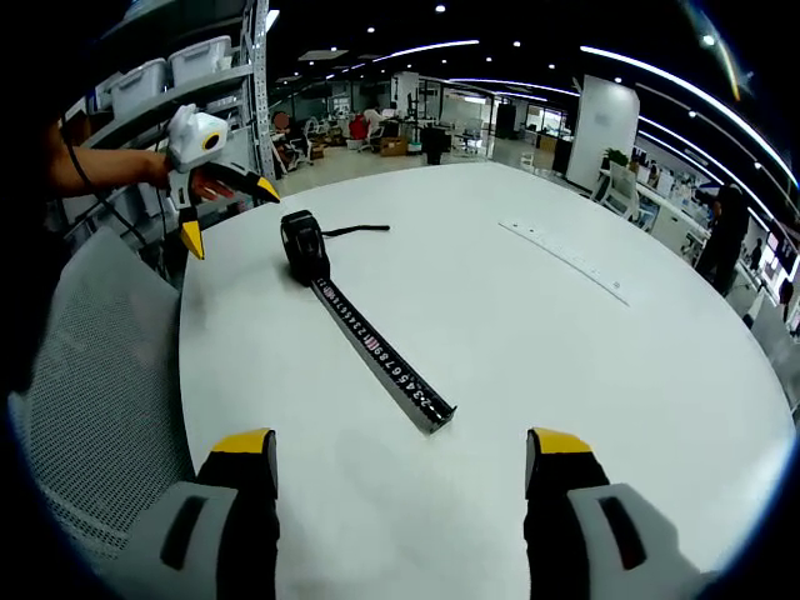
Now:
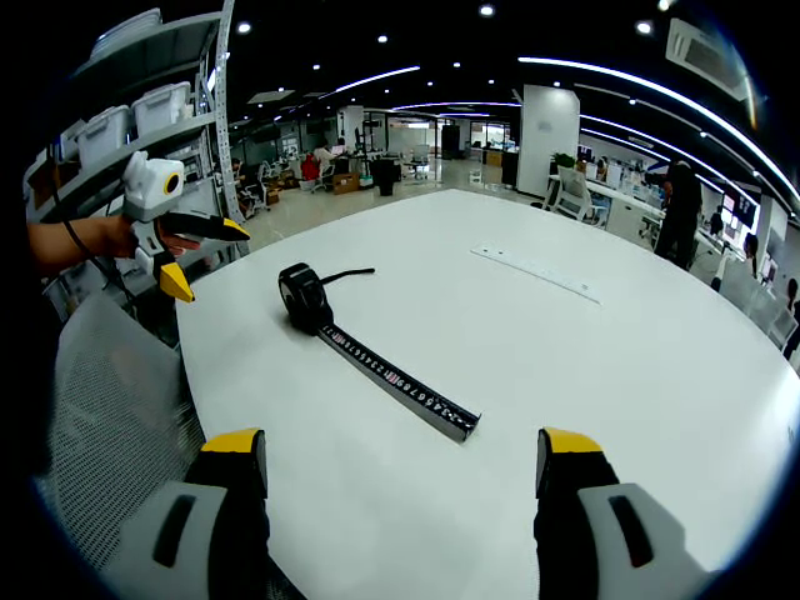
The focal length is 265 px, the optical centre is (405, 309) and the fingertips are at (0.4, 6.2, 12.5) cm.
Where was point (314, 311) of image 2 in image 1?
[308, 260]
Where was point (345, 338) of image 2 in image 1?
[335, 293]
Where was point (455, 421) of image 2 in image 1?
[425, 407]
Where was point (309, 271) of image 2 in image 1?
[310, 219]
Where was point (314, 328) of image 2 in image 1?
[308, 278]
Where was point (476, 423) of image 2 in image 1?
[450, 415]
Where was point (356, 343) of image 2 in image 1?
[345, 300]
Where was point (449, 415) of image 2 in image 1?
[421, 399]
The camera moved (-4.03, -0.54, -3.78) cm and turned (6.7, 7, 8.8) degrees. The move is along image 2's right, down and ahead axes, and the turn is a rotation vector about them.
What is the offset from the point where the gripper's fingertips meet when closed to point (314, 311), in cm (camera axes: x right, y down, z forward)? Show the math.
Match in image 1: (308, 260)
Lens distortion: small
Without the rotation = (308, 260) rotated by (-6.7, -7, -8.8) degrees = (266, 308)
Parallax in x = 266 - 314 = -48 px
Pixels from centre = 266 - 405 = -139 px
Depth = (focal length × move right - pixels from centre × move ahead) / parallax = (265 × (-4.03) - (-139) × (-3.78)) / (-48) = (-1067.95 - 525.42) / (-48) = -1593.37 / (-48) = 33.2 cm
Right of the camera ≈ -11.9 cm
Down from the camera ≈ 0.4 cm
From the fingertips = (right, down, depth) - fingertips = (-11.9, 0.4, 33.2) - (0.4, 6.2, 12.5) = (-12.3, -5.8, 20.7) cm
Between the fingers? no
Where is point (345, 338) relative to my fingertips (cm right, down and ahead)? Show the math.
Match in image 1: (335, 293)
Lens distortion: small
Without the rotation = (335, 293) rotated by (-6.7, -7, -8.8) degrees = (300, 338)
Parallax in x = 300 - 345 = -45 px
Pixels from centre = 300 - 405 = -105 px
Depth = (focal length × move right - pixels from centre × move ahead) / parallax = (265 × (-4.03) - (-105) × (-3.78)) / (-45) = (-1067.95 - 396.9) / (-45) = -1464.85 / (-45) = 32.6 cm
Right of the camera ≈ -7.5 cm
Down from the camera ≈ 3.7 cm
From the fingertips = (right, down, depth) - fingertips = (-7.5, 3.7, 32.6) - (0.4, 6.2, 12.5) = (-7.9, -2.5, 20.1) cm
Between the fingers? no
